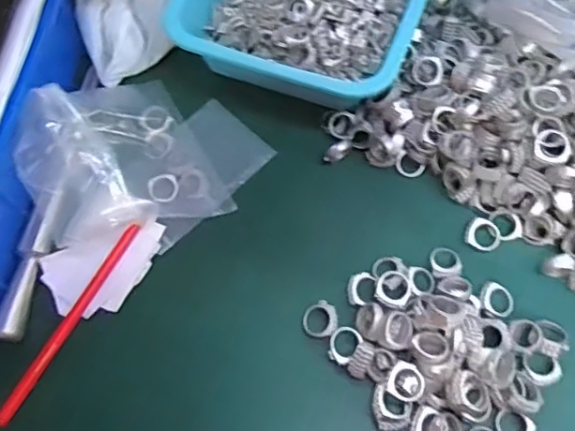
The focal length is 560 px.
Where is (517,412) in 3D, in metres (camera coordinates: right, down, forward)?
(0.150, 0.126, 0.374)

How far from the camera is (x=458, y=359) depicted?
1.229 feet

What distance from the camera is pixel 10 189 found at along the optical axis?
0.405 m

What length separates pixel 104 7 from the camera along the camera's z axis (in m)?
0.459

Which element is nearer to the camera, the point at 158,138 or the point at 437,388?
the point at 437,388

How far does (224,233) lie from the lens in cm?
43.9

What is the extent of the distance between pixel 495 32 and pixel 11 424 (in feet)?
1.569

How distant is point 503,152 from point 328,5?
17.7cm

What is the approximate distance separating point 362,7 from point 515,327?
0.269 metres

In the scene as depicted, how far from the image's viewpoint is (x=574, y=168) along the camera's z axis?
0.391 m

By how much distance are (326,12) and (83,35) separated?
0.689 ft

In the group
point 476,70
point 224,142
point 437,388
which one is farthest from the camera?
point 224,142

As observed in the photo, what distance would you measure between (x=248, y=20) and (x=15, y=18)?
0.554ft

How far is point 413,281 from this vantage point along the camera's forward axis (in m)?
0.406

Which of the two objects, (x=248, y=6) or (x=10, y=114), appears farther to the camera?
(x=248, y=6)

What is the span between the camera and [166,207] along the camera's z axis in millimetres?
440

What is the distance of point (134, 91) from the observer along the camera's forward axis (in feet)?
1.634

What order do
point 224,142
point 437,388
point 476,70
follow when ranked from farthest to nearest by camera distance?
point 224,142 > point 476,70 > point 437,388

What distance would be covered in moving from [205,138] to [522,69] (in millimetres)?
262

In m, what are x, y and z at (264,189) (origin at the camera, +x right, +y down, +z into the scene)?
(-0.019, -0.022, 0.451)

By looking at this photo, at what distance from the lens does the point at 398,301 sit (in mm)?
397

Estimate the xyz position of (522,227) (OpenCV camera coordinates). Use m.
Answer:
(0.178, 0.008, 0.419)
